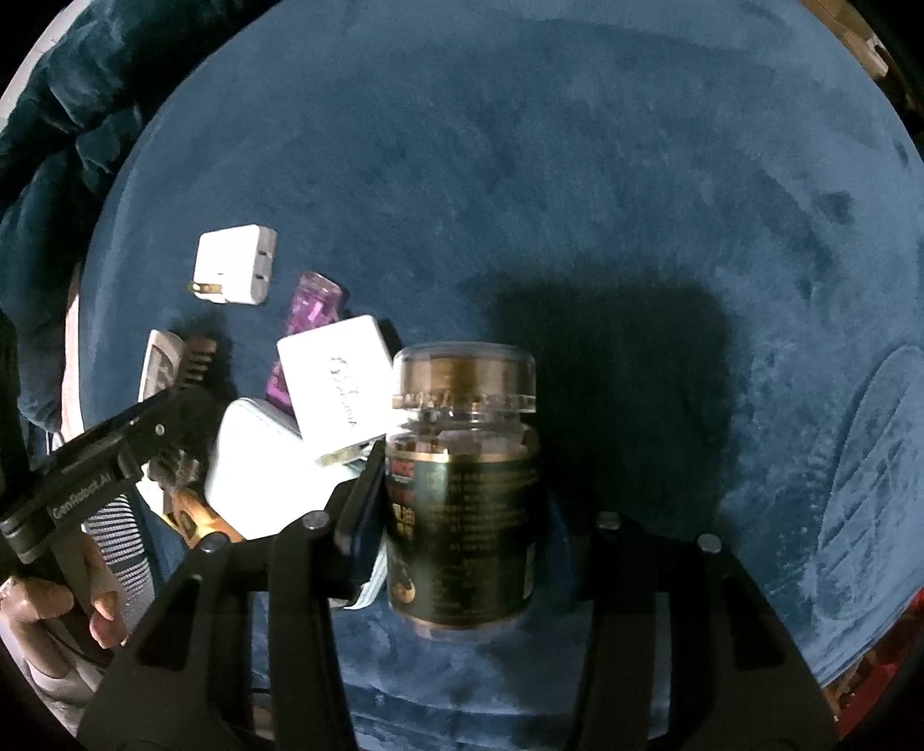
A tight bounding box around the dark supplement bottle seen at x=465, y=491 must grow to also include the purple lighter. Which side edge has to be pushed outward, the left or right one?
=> left
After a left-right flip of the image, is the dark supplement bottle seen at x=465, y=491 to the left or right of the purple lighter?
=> left
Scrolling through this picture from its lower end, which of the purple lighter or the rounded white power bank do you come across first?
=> the rounded white power bank
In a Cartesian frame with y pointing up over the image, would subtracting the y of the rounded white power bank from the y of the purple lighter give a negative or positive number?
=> positive
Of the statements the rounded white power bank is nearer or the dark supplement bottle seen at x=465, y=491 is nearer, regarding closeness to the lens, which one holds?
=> the dark supplement bottle is nearer
